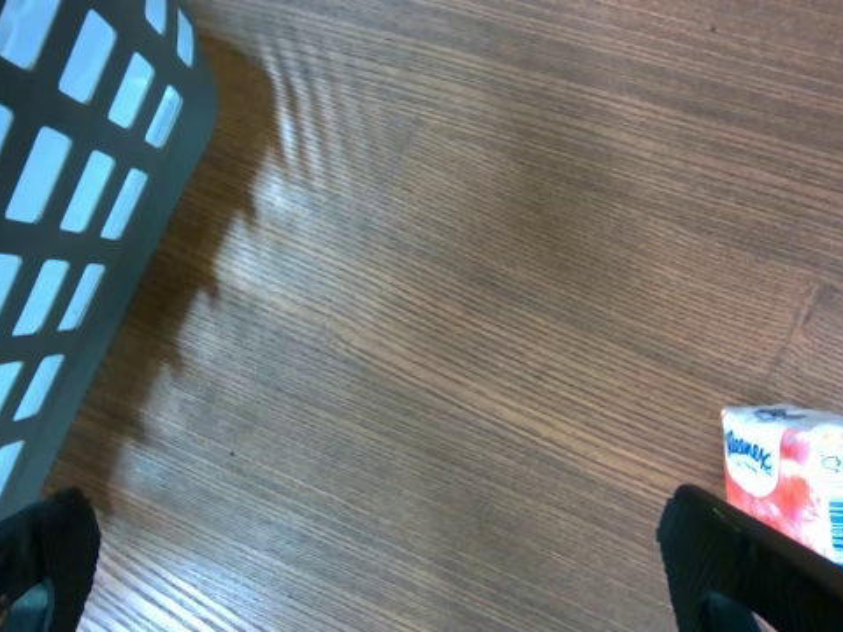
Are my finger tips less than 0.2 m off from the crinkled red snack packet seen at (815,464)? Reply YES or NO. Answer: YES
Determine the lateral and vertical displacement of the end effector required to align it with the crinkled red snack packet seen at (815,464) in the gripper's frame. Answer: right: 0.126 m, down: 0.037 m
